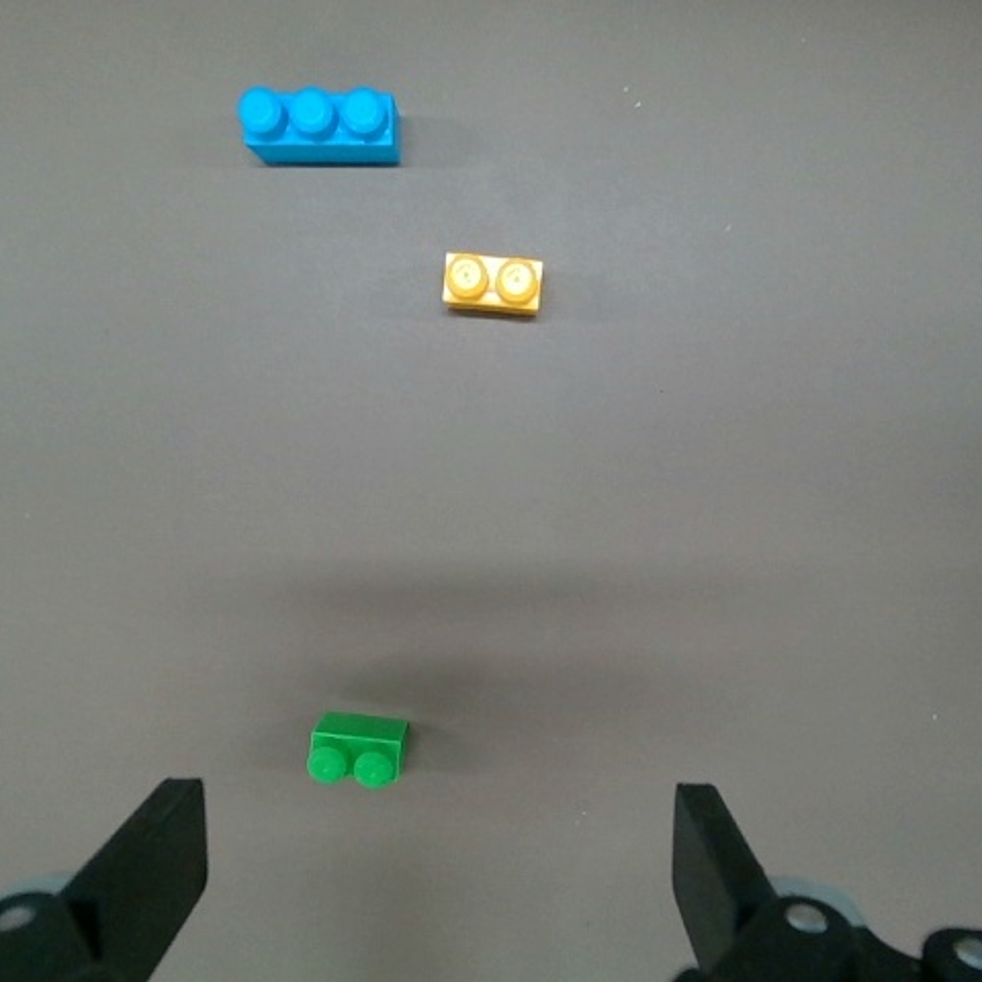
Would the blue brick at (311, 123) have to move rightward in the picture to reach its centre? Yes.
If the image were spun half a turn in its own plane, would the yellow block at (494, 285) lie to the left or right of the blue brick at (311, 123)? Left.
